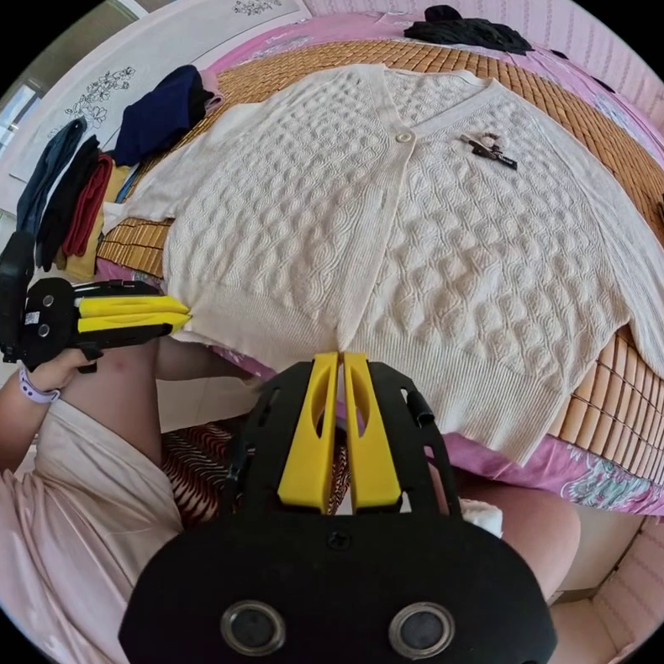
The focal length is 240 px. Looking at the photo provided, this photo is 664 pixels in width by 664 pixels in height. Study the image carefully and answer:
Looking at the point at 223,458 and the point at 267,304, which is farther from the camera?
the point at 223,458

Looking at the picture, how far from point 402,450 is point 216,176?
359mm

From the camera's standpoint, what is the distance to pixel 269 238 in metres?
0.22

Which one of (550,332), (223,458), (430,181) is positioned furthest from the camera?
(223,458)

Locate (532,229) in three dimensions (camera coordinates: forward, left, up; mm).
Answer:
(159, -180, 98)

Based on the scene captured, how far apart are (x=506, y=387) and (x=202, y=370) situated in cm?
56.7

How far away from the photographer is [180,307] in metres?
0.23

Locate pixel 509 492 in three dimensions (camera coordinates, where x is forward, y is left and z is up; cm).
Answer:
(15.8, -17.5, -15.4)

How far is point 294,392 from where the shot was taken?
9.0 centimetres

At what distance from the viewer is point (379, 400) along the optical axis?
85 mm

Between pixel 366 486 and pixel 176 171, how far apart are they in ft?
1.66

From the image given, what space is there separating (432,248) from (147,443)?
392 mm

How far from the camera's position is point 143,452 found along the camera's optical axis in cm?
22.0

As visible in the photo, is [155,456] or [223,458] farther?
[223,458]

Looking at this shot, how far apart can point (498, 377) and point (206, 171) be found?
423 millimetres

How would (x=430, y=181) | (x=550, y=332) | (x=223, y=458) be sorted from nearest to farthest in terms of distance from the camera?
(x=550, y=332) → (x=430, y=181) → (x=223, y=458)

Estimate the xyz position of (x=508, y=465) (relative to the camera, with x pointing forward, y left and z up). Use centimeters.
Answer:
(15.7, -16.1, -11.7)

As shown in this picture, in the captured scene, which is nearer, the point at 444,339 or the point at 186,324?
the point at 444,339

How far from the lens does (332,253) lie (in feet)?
0.64

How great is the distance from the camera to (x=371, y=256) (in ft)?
0.61

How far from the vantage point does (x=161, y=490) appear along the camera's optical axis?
0.671 feet

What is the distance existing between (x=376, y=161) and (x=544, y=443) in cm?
30.6

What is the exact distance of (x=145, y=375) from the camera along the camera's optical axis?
300mm
